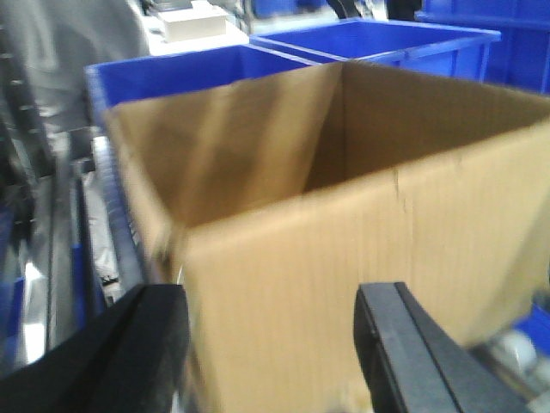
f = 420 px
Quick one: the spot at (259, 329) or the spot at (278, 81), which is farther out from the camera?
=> the spot at (278, 81)
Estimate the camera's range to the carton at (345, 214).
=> 9.3 in
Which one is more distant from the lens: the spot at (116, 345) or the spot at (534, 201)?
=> the spot at (534, 201)
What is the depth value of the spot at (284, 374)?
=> 10.5 in
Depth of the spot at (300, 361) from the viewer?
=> 10.6 in
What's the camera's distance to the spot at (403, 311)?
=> 3.7 in
